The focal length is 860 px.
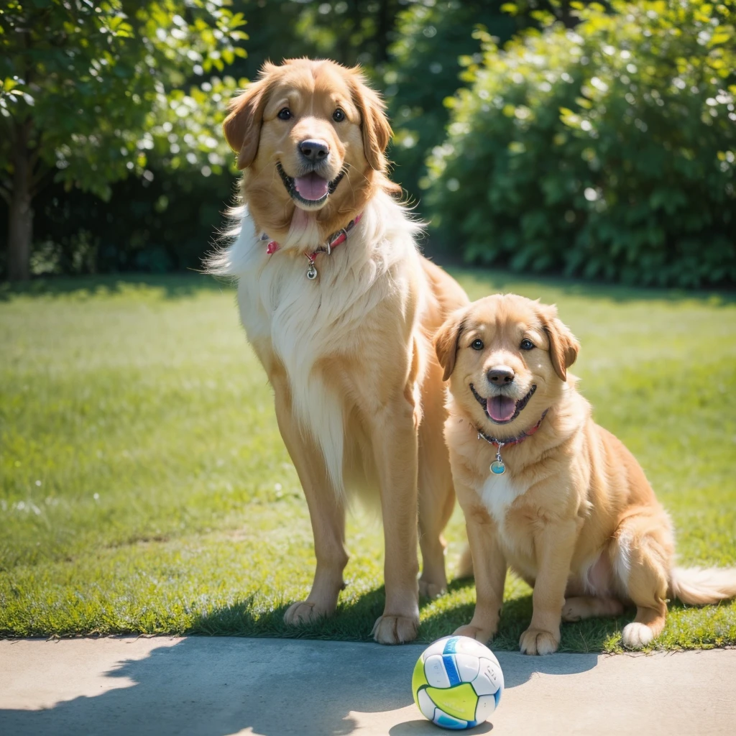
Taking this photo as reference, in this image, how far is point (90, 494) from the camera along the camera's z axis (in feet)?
21.7

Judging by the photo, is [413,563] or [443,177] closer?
[413,563]

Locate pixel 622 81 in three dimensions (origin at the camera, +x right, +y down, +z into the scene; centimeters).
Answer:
(390, -439, 1323)

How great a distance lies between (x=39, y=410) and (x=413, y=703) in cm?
580

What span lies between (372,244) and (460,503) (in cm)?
126

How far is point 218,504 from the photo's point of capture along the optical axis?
20.9 ft

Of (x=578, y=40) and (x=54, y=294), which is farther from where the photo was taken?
(x=578, y=40)

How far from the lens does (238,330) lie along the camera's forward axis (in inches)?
452

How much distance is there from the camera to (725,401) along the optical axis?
28.9 ft

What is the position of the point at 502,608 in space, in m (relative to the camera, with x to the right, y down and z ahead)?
(0.68, 1.22, 4.37)

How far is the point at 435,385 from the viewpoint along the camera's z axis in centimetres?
457

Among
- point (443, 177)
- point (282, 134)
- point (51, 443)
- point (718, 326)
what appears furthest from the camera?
point (443, 177)

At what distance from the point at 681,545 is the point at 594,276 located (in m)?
9.73

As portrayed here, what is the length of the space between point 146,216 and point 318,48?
1641 centimetres

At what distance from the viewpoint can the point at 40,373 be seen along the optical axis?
8758 mm

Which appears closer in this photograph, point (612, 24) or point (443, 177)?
point (612, 24)

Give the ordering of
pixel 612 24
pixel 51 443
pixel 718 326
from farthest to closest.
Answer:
pixel 612 24, pixel 718 326, pixel 51 443

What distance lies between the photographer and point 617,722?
2.96 meters

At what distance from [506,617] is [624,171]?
11409mm

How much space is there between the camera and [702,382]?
913 centimetres

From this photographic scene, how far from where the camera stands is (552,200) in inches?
567

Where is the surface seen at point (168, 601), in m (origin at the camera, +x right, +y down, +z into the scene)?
(-0.99, 1.16, 4.27)

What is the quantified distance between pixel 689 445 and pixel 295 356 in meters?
5.28
